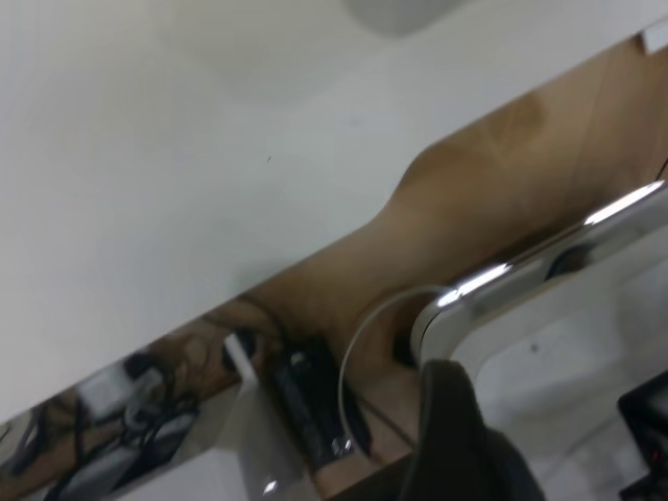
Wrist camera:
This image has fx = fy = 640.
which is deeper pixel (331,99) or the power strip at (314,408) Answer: The power strip at (314,408).
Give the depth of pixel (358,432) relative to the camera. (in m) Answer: 1.207 meters.
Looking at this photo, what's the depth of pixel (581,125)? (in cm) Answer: 121.0 centimeters.
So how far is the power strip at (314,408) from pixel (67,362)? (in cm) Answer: 84.7 centimeters.
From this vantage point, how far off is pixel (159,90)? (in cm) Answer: 38.8 centimeters.
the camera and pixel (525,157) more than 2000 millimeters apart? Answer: No.
